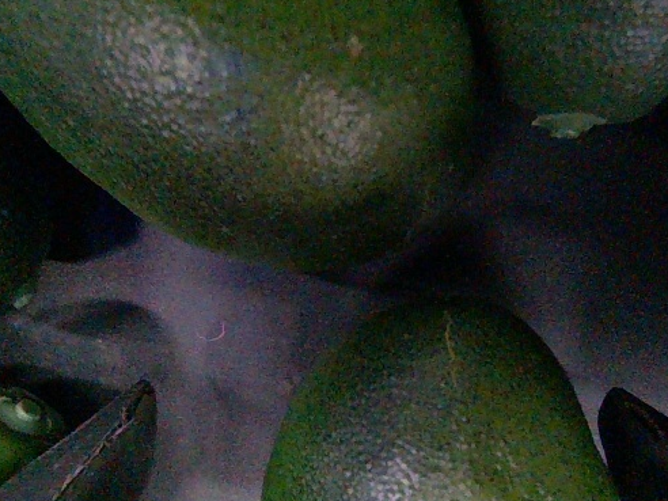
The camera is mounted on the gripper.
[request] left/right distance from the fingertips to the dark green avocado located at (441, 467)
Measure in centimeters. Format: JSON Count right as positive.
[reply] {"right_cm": 0.6}
